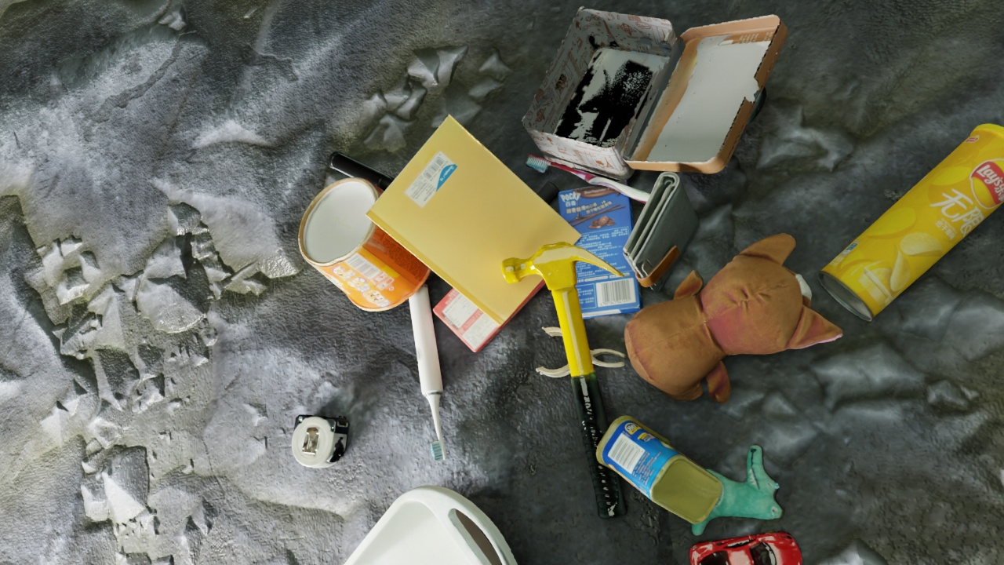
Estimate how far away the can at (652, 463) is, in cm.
71.5
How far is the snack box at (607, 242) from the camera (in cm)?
84.7
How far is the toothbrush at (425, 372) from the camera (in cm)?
88.6
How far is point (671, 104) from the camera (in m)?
0.756
